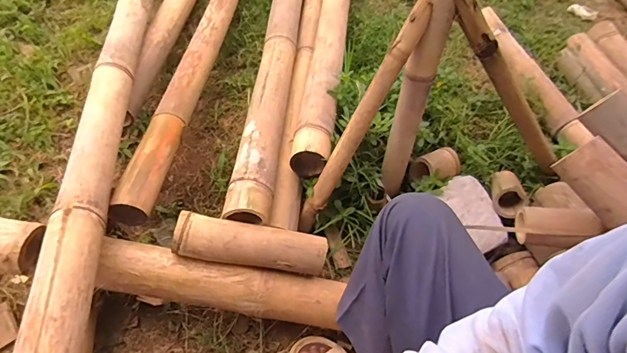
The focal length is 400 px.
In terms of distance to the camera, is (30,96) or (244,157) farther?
(30,96)

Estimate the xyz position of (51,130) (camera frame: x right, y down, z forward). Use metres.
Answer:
(-0.662, -0.115, 1.011)

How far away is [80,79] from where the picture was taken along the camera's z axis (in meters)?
1.154

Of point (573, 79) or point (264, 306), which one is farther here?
point (573, 79)

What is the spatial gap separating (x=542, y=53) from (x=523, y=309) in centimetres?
118.8

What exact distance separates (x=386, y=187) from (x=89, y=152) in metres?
0.625

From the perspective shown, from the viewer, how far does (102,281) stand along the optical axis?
26.85 inches

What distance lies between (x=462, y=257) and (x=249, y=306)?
0.387 m

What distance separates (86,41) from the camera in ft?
3.968

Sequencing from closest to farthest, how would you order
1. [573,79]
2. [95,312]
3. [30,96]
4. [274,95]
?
[95,312], [274,95], [30,96], [573,79]

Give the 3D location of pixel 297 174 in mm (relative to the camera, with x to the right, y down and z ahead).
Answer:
(-34, -4, 839)

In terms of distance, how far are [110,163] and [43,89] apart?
55.4cm

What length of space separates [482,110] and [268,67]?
0.600 metres

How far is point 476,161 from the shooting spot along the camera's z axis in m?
0.977

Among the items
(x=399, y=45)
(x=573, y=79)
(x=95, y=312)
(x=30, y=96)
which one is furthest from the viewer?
(x=573, y=79)

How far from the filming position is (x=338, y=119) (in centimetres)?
88.4

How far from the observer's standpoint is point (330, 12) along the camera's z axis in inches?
45.43

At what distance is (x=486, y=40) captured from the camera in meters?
0.681

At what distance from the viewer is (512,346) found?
1.273ft

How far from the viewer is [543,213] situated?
77.7cm

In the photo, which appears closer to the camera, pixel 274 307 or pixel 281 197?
pixel 274 307

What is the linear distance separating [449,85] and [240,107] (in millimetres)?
604

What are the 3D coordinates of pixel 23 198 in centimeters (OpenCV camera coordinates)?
(-63.7, 4.9, 88.0)
